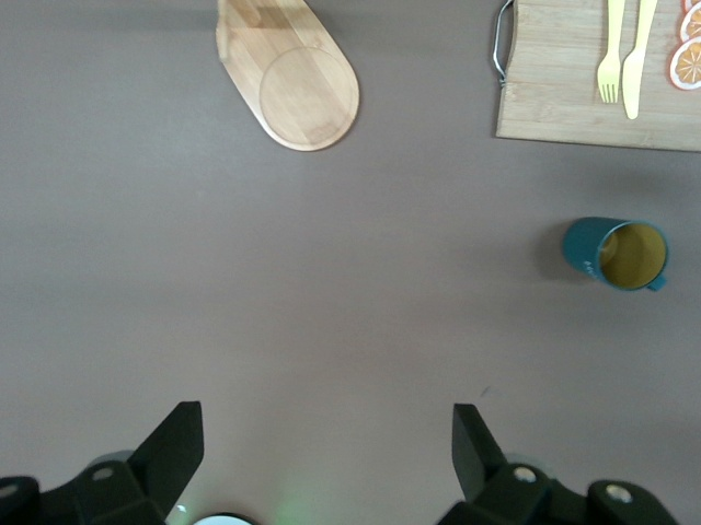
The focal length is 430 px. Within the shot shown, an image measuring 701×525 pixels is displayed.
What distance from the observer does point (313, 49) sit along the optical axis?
533mm

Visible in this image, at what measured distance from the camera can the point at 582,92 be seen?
52.2 cm

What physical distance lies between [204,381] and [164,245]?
211 mm

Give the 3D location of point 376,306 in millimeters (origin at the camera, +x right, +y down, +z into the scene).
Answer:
(32, 56, 604)

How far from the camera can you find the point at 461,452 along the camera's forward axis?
13.9cm

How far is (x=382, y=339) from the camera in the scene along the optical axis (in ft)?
2.01

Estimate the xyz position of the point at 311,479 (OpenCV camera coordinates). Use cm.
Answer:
(-6.6, 33.3, 66.2)

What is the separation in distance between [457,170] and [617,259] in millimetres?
243

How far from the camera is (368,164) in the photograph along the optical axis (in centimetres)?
56.7

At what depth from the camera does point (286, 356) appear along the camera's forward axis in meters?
0.62

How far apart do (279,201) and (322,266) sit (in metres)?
0.11

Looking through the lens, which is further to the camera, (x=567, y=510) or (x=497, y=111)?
(x=497, y=111)

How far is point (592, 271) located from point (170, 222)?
0.56 meters

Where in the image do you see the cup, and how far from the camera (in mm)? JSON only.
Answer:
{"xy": [613, 254], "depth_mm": 569}

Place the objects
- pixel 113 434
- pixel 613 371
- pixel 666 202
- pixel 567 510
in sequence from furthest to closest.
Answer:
1. pixel 113 434
2. pixel 613 371
3. pixel 666 202
4. pixel 567 510

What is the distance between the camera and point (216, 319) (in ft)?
2.03

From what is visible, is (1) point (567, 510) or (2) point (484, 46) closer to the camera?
(1) point (567, 510)

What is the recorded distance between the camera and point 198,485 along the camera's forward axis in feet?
2.21
